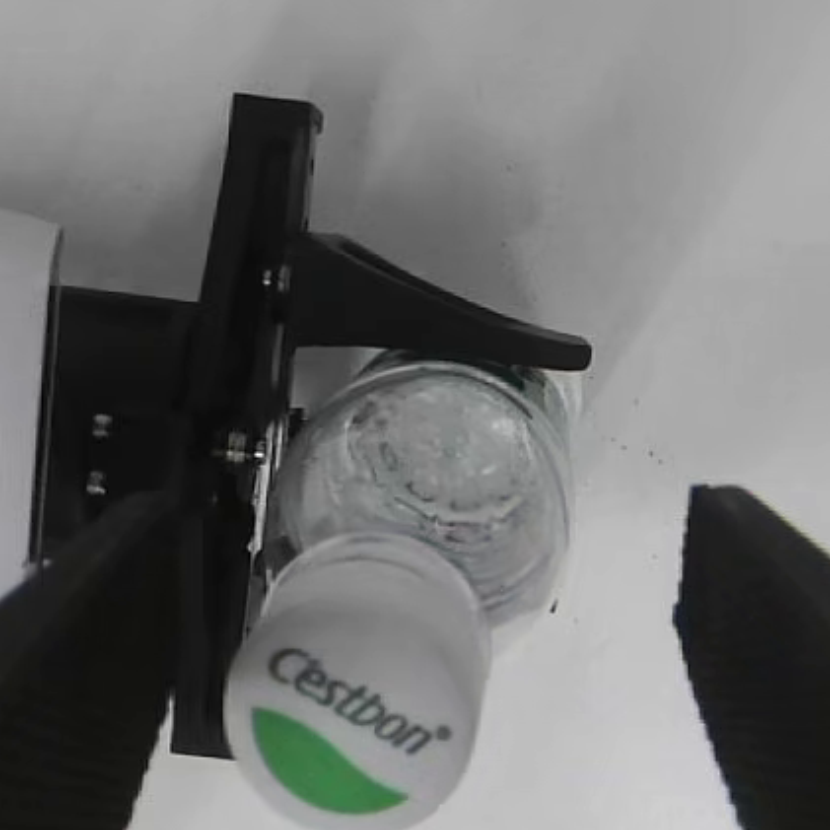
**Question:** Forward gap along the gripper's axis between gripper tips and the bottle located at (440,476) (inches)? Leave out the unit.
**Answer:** 2.4

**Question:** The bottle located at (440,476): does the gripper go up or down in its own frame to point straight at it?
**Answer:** down

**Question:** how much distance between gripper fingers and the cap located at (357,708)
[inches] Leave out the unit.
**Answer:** 0.8

